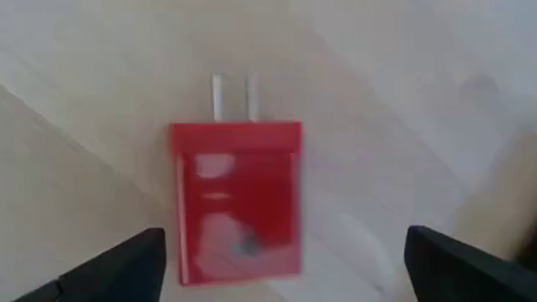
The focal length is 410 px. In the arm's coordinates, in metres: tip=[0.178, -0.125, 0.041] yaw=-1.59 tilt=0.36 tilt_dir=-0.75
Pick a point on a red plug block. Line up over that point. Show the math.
Red plug block: pixel (238, 158)
Spot straight below the gripper: (243, 209)
Offset right in the image ≈ -0.003 m
Offset up in the image ≈ 0.022 m
Image right, in the arm's axes = (cos(yaw), sin(yaw)) = (cos(-1.59), sin(-1.59)) = (-0.019, -1.000)
Image up, in the arm's axes = (-sin(yaw), cos(yaw)) = (1.000, -0.019)
Move = offset right * image right + offset up * image up = -0.003 * (-0.019, -1.000) + 0.022 * (1.000, -0.019) = (0.022, 0.003) m
Goal = tip + move = (0.178, -0.125) + (0.022, 0.003) = (0.200, -0.122) m
Length of the move = sqrt(0.022^2 + 0.003^2) = 0.022 m
Already lined up (within 0.02 m)? 0.022 >= 0.02, so no
